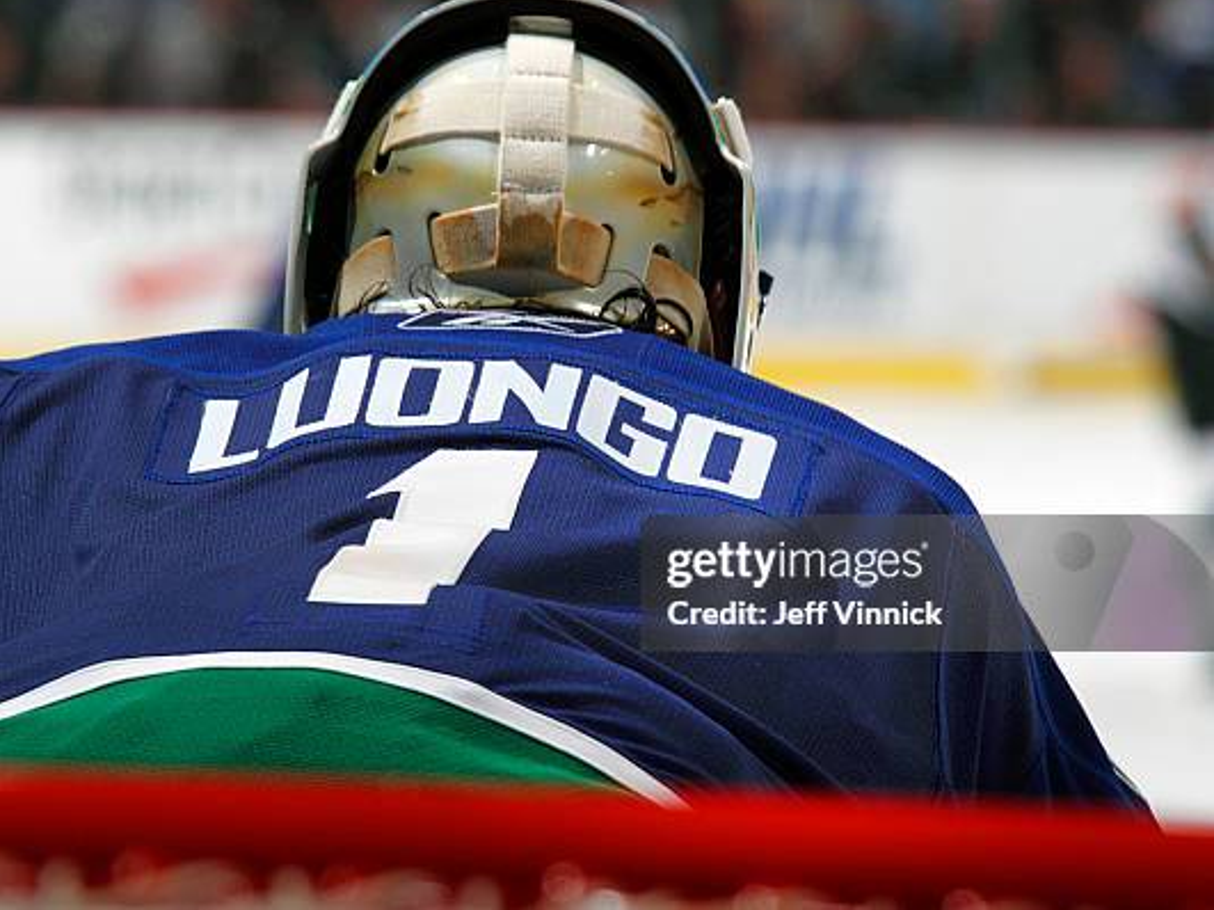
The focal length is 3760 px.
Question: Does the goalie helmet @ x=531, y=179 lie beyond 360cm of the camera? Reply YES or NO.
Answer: NO

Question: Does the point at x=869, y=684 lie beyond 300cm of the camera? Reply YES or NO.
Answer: NO

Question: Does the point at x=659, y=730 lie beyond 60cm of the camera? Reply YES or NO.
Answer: YES

